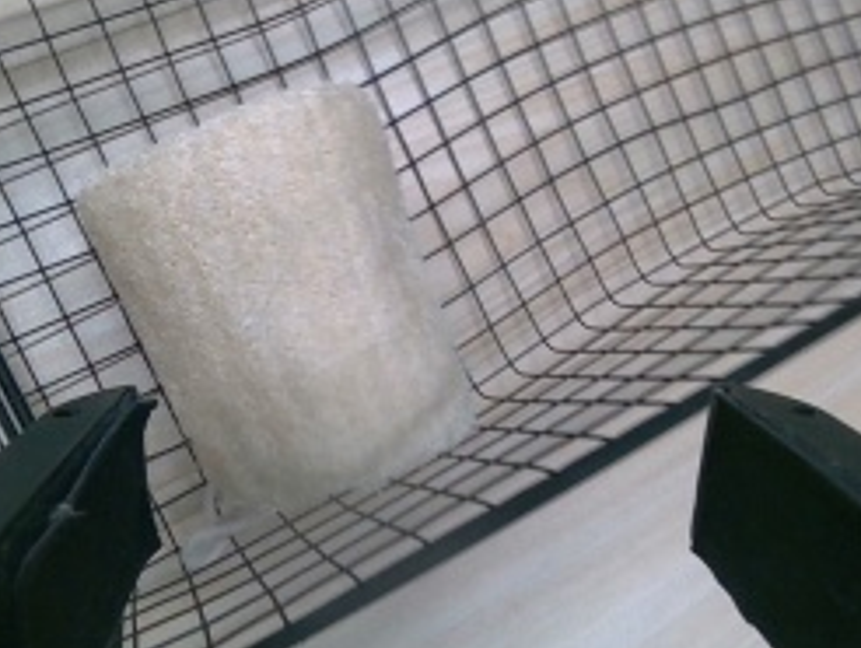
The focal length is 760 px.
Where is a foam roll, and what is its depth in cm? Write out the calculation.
Position in the image: (285, 292)
Edges: (207, 120), (373, 486)
Size in pixels = √((373 - 207)² + (486 - 120)²) = 402 px
Actual size ≈ 7.4 cm
Depth = focal length × actual size / size in pixels = 760 × 7.4 / 402 = 14.0 cm
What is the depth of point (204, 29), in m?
0.197
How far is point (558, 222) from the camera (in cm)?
22.6
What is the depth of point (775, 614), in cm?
8.2
